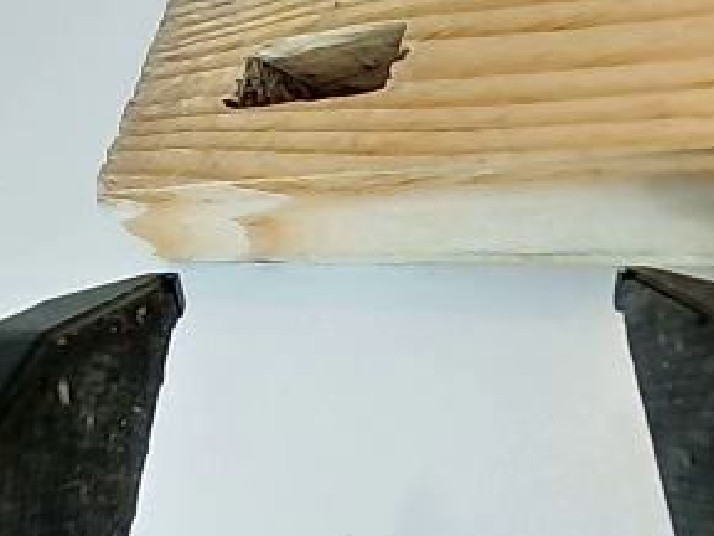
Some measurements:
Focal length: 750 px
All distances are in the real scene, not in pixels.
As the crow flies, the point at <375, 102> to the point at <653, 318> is 7.3 centimeters.
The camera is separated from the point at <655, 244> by 12.3 centimeters.
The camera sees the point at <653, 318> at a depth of 8.7 centimeters.
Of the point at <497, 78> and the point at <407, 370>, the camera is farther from the point at <407, 370>.
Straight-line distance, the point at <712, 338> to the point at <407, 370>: 8.0 centimeters.
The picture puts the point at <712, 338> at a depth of 7.3 centimeters.
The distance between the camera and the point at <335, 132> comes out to 14.4 centimeters.
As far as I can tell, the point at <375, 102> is 14.2 centimeters from the camera.
